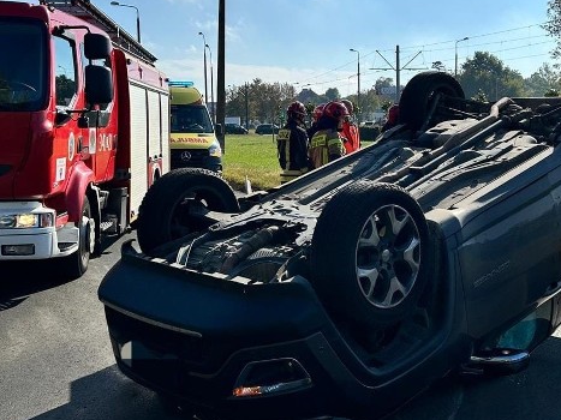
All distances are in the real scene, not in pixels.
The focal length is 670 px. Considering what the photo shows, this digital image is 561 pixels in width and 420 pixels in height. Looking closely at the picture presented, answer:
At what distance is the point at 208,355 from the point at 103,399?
1353mm

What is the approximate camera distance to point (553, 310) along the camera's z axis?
3902 millimetres

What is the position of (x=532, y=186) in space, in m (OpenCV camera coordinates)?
(1.39, -0.13, 3.68)

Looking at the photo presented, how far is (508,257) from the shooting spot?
346cm

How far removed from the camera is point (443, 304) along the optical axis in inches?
128

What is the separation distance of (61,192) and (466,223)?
403 centimetres

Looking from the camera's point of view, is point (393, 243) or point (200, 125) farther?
point (200, 125)

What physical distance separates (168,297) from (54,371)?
1.75 meters

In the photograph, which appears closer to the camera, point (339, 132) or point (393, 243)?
point (393, 243)

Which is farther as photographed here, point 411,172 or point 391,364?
point 411,172

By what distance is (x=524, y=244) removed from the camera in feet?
11.7

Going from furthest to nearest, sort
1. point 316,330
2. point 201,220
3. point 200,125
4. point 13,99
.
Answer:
point 200,125, point 13,99, point 201,220, point 316,330

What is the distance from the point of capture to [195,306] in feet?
9.65

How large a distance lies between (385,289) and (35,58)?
4212 millimetres

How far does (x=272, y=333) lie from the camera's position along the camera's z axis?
9.09ft

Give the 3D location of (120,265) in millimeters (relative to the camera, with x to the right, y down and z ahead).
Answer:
(-848, 296, 3547)

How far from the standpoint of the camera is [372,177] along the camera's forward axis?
4516 millimetres

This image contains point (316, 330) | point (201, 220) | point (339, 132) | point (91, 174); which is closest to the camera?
point (316, 330)

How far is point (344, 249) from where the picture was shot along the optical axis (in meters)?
2.88

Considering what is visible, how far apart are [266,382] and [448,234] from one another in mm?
1171

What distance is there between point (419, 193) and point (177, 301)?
1.60 meters

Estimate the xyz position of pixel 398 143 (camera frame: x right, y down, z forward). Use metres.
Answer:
(0.92, -0.52, 5.20)

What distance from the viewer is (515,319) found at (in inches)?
142
